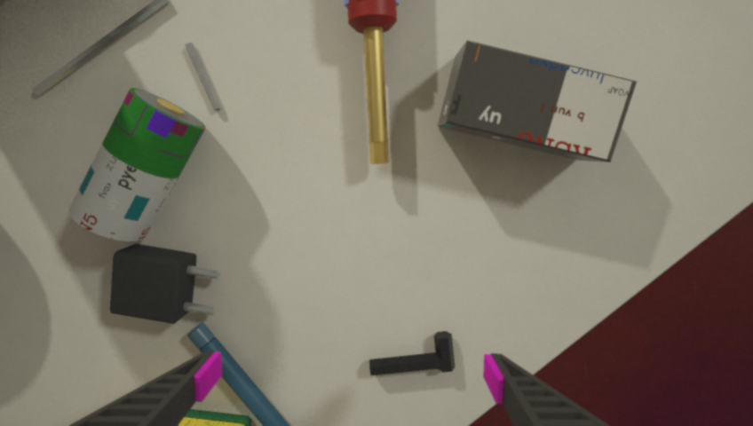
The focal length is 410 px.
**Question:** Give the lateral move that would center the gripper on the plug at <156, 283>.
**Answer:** 9.5 cm left.

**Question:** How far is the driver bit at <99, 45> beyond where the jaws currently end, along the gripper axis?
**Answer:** Approx. 5.7 cm.

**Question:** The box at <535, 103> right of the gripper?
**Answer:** Yes.

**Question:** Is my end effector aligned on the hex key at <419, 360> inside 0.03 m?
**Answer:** No.

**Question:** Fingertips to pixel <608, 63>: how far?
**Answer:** Approx. 17.5 cm.

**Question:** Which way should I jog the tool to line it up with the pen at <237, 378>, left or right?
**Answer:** Left.

